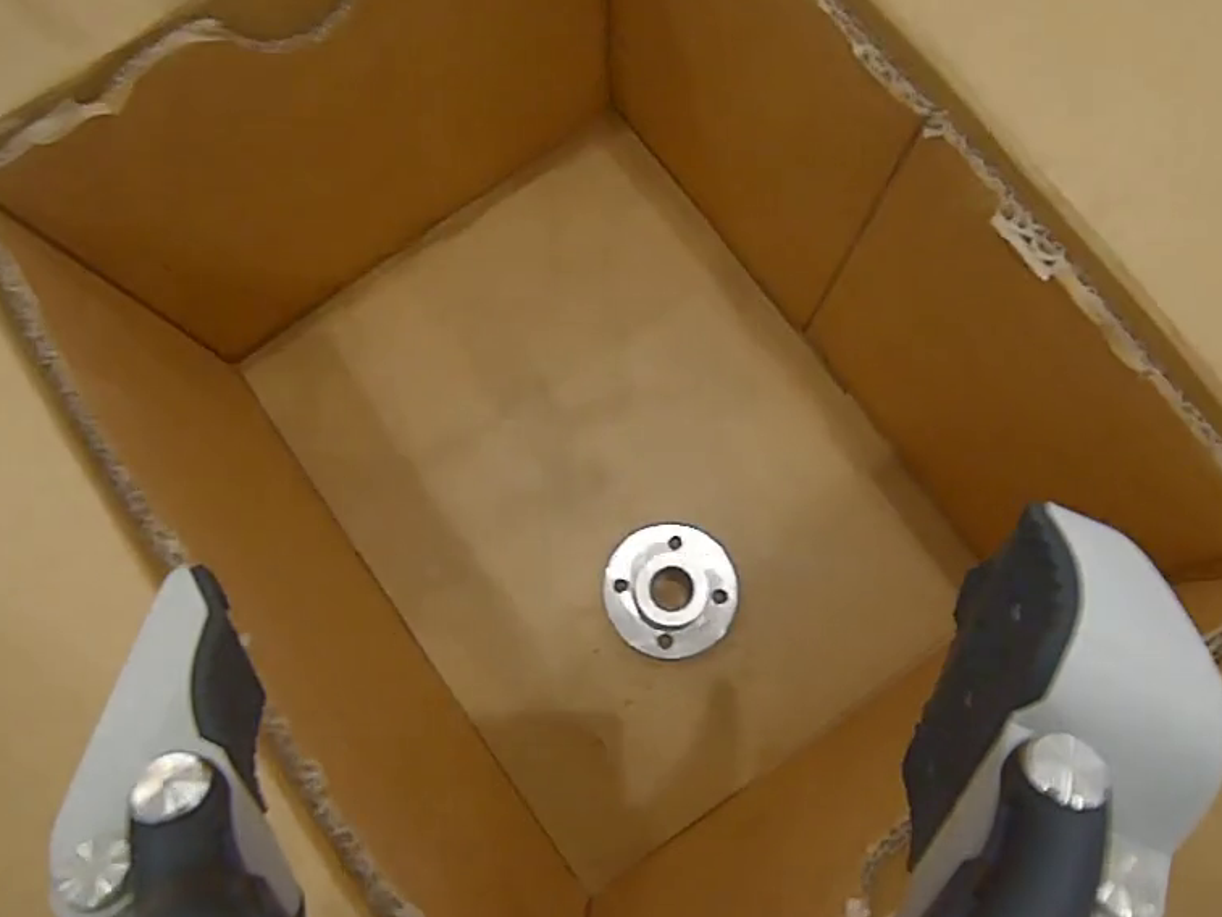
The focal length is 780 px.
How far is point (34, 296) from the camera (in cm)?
20.4
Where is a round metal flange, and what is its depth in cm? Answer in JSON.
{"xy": [672, 588], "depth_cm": 33.0}
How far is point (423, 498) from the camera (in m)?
0.34
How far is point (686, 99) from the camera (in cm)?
30.1
